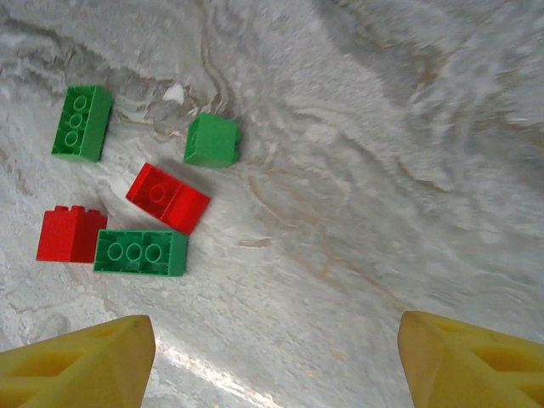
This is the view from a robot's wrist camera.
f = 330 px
The forward offset of the small green plastic studded brick located at (214, 136) from the gripper's fingertips along the gripper's pointing direction is 0.166m.
The left/right displacement of the long green plastic brick located at (87, 104) relative to the tool tip is 0.158m left.
The end effector points straight at the small green plastic studded brick located at (214, 136) after shifting 0.042m left and 0.015m up.
Measured along the approach axis, the fingertips are short of the long green plastic brick located at (87, 104) by 0.221m.
The red lego located at (69, 235) lies to the gripper's left.
Seen from the wrist camera, the long green plastic brick located at (87, 104) sits off the gripper axis vertically, at 0.030m up.
